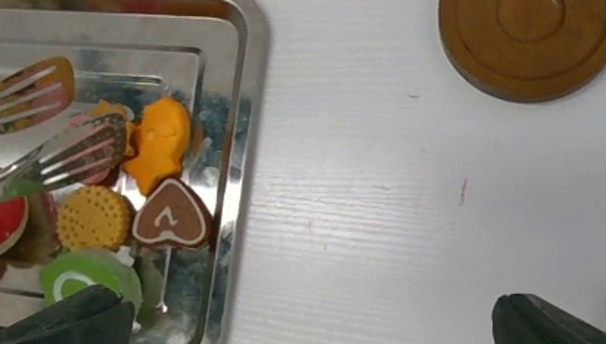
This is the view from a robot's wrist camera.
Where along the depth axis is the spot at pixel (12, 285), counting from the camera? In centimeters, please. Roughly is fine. 42 cm
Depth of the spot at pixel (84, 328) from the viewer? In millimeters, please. 122 mm
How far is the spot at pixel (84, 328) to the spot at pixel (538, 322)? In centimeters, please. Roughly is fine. 9 cm
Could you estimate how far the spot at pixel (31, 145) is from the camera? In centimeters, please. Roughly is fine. 44 cm
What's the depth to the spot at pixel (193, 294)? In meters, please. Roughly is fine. 0.40 m
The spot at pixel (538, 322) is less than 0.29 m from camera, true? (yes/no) Yes
